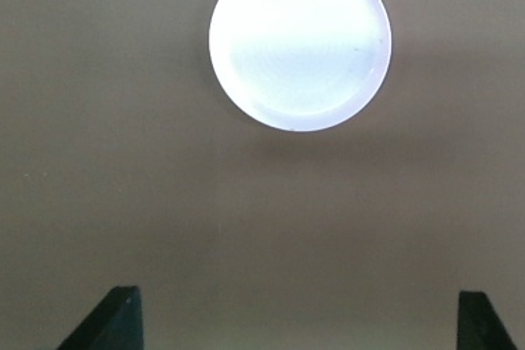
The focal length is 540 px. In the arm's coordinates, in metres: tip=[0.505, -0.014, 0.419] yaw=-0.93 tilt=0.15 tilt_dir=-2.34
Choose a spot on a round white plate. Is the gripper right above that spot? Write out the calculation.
Round white plate: pixel (301, 45)
Where the gripper would land: (316, 60)
Gap right in the image ~ -0.016 m
Gap up in the image ~ 0.017 m
Image right, in the arm's axes = (cos(yaw), sin(yaw)) = (cos(-0.93), sin(-0.93)) = (0.598, -0.802)
Image up, in the arm's axes = (-sin(yaw), cos(yaw)) = (0.802, 0.598)
Move = gap right * image right + gap up * image up = -0.016 * (0.598, -0.802) + 0.017 * (0.802, 0.598) = (0.004, 0.023) m
New position = tip + move = (0.505, -0.014) + (0.004, 0.023) = (0.509, 0.009) m
Length of the move = sqrt(0.004**2 + 0.023**2) = 0.023 m
Lined up (within 0.02 m)? 0.023 >= 0.02, so no
